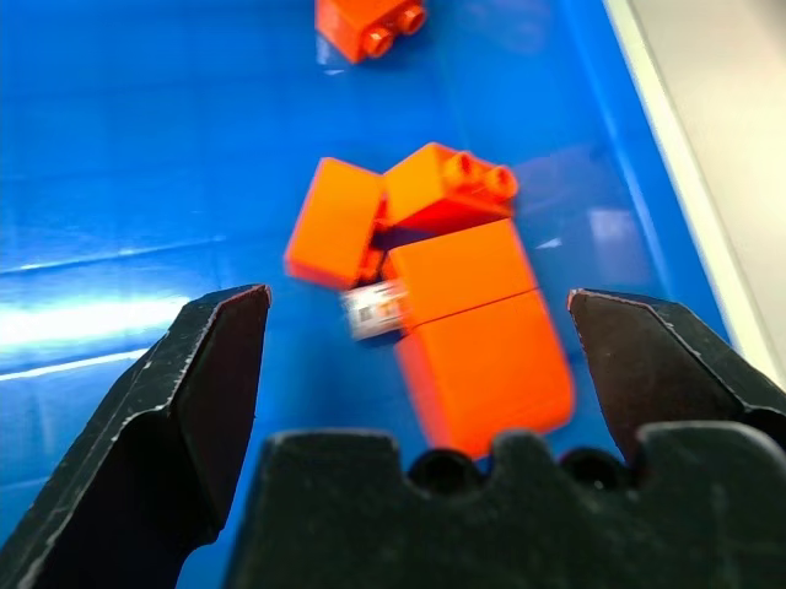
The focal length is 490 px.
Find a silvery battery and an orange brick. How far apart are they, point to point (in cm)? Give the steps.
Silvery battery: at (372, 307), depth ≈ 12.3 cm
Orange brick: at (326, 254), depth ≈ 12.5 cm
Gap in the image plane ≈ 1.8 cm
Depth gap = 12.5 - 12.3 = 0.2 cm
Total distance = √(gap in the image plane² + depth gap²) = √(1.8² + 0.2²) = 1.8 cm
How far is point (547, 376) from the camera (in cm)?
11.2
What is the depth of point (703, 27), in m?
0.202
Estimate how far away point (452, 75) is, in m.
0.163
